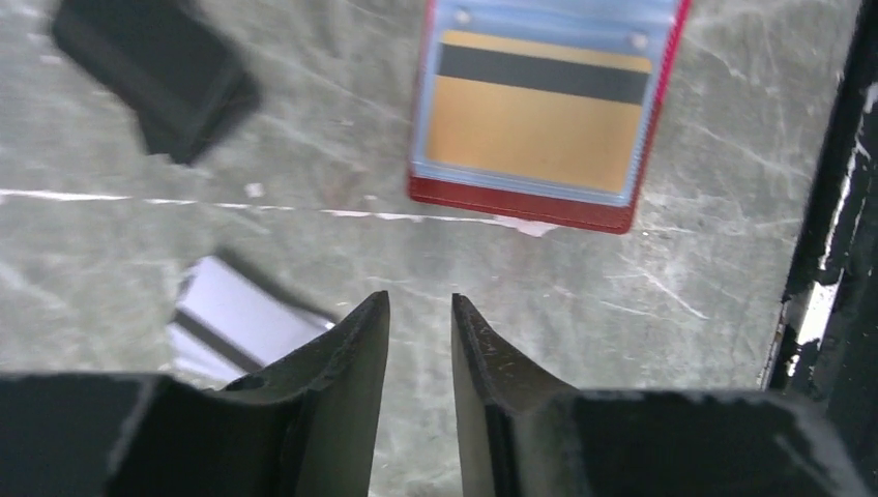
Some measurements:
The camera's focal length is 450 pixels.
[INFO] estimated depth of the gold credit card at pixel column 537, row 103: 7.4 in.
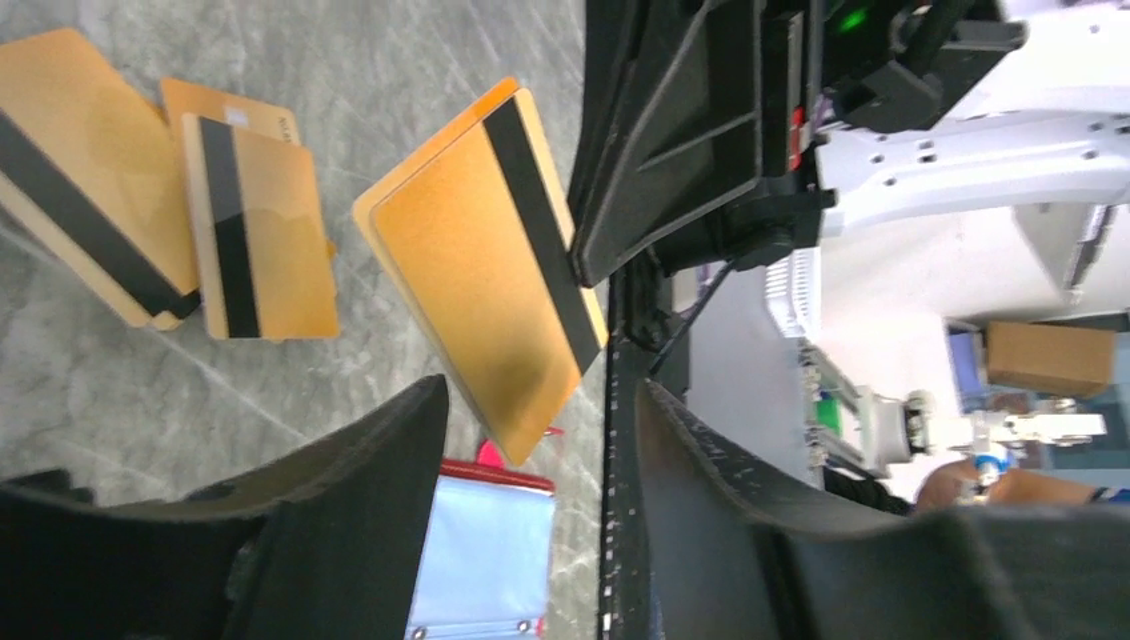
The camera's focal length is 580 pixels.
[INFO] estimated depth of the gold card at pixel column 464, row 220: 4.9 in.
